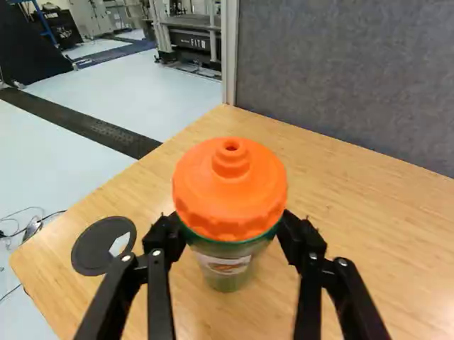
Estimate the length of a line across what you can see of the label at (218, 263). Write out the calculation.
True size: about 4.1 cm
Edge pixels: (200, 263), (247, 265)
Apparent size = sqrt((247 - 200)^2 + (265 - 263)^2) = 47 px
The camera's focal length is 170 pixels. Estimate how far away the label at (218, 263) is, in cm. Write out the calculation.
Depth = focal length * true size / apparent size = 170 * 4.1 / 47 = 14.8 cm
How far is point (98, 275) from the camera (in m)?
0.23
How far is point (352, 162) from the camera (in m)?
0.40
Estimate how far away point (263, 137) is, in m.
0.46
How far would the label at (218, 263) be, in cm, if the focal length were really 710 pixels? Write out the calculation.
Depth = focal length * true size / apparent size = 710 * 4.1 / 47 = 61.9 cm
